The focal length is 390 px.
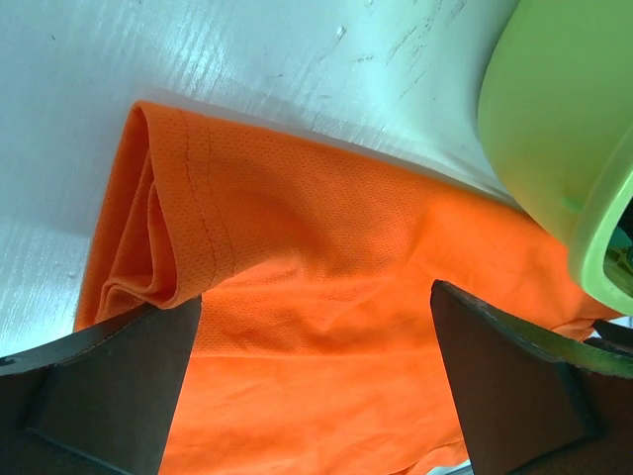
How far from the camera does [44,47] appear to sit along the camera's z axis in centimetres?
9.3

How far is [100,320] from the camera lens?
0.125 m

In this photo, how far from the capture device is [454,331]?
0.124 m

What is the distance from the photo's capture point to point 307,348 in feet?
0.643

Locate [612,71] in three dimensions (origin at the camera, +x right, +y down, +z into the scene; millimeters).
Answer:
(78, -45, 102)

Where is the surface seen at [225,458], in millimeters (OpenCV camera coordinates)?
(-57, 131, 234)

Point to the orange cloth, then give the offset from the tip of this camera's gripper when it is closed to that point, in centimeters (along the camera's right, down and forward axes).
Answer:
[326,247], offset (0.5, -1.5, 0.5)

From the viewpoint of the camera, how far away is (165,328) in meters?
0.115

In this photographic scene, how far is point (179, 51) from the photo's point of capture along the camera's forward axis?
10.6cm

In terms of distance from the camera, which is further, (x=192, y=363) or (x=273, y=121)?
(x=192, y=363)

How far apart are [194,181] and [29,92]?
45mm

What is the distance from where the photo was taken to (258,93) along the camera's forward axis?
12.3cm

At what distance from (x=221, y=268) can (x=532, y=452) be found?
0.090 metres

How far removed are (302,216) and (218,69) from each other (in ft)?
0.185

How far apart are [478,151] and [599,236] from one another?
0.289ft

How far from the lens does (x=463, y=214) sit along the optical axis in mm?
196

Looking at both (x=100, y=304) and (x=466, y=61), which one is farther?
(x=466, y=61)

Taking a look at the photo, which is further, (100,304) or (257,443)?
(257,443)
